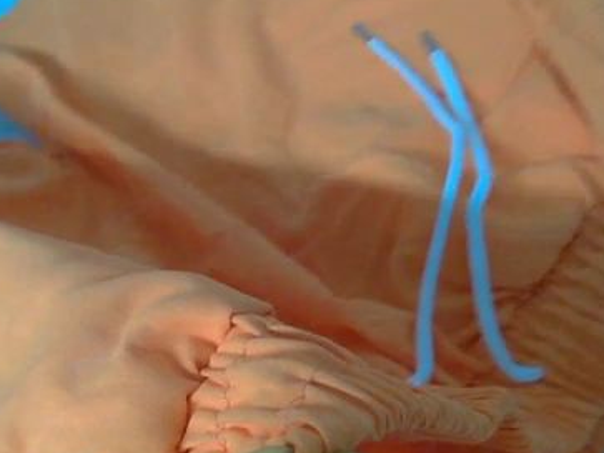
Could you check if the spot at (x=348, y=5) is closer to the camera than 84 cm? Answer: Yes.
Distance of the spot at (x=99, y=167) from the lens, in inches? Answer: Roughly 13.7 in.
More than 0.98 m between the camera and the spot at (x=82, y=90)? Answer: No.
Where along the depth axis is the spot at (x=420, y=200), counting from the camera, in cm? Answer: 27.1 cm from the camera.
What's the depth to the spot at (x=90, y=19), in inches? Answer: Around 17.2 in.
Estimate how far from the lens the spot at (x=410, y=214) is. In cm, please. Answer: I'd estimate 27.0 cm.
